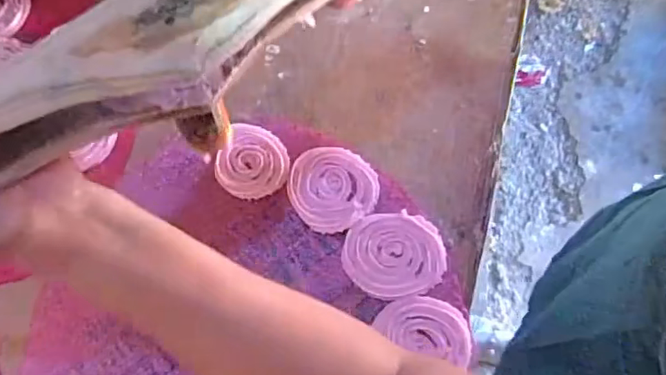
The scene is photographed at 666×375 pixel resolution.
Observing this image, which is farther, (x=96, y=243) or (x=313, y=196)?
(x=313, y=196)

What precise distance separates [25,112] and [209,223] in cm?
22.1

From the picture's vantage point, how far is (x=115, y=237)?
11.98 inches

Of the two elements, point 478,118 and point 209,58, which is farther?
point 478,118

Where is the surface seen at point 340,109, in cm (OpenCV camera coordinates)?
(0.7, -7.3, 50.7)

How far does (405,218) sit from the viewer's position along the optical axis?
460 millimetres

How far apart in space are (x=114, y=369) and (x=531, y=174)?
4.194 feet

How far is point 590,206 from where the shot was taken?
4.720 feet

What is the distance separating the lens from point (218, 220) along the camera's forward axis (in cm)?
47.3

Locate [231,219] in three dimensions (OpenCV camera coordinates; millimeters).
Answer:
(-88, 28, 473)

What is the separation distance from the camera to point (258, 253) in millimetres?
461

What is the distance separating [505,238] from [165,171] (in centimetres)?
112.6

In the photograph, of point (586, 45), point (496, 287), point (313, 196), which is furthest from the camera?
point (586, 45)

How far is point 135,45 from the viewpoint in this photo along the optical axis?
0.890 feet

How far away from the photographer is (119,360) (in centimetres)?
43.5

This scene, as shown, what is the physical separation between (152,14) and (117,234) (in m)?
0.122

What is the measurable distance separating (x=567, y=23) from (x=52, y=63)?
5.332 ft

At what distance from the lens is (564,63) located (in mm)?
1565

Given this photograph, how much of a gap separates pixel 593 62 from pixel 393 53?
127.2 cm

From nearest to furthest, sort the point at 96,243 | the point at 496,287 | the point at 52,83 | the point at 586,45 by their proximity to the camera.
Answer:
the point at 52,83
the point at 96,243
the point at 496,287
the point at 586,45

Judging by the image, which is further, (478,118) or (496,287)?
(496,287)

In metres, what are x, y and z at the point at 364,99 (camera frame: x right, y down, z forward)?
(0.030, -0.083, 0.511)

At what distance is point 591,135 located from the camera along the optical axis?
1498 mm
